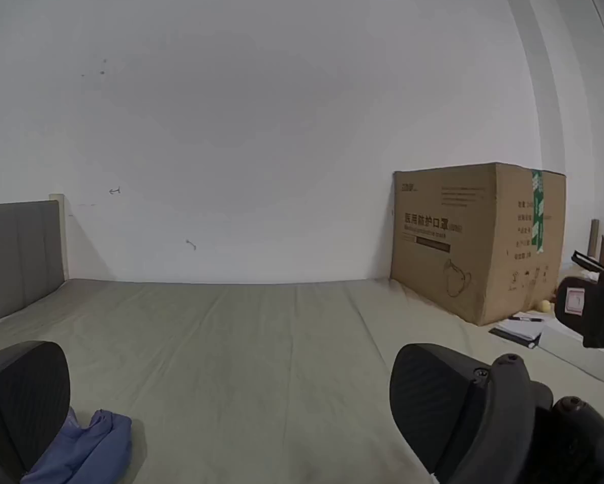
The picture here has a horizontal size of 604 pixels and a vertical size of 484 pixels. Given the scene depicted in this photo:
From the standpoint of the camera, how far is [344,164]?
1.250 m

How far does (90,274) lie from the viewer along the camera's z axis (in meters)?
1.026

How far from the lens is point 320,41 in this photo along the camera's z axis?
1120 mm

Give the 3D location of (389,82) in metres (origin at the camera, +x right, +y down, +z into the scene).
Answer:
(0.461, -0.744, 1.239)

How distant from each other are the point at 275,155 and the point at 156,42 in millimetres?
741

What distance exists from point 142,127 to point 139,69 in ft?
0.891

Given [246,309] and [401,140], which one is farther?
[401,140]

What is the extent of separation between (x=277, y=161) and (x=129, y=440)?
3.523ft

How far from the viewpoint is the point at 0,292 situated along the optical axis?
52.1 centimetres

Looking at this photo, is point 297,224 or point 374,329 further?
point 297,224

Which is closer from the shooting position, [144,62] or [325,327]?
[325,327]

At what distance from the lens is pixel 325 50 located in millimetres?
1133

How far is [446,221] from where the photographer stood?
995 millimetres

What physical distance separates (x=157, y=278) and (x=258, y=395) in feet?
2.674

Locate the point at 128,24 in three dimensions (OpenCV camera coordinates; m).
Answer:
(-0.729, -0.976, 0.870)

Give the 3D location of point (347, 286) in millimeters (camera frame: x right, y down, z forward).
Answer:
(196, 188, 1229)

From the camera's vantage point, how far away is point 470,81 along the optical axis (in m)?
1.379

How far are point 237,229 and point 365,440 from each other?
0.931m

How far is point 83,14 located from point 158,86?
620mm

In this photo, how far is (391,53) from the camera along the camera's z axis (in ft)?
4.000

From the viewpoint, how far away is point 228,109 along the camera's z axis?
107.3 centimetres
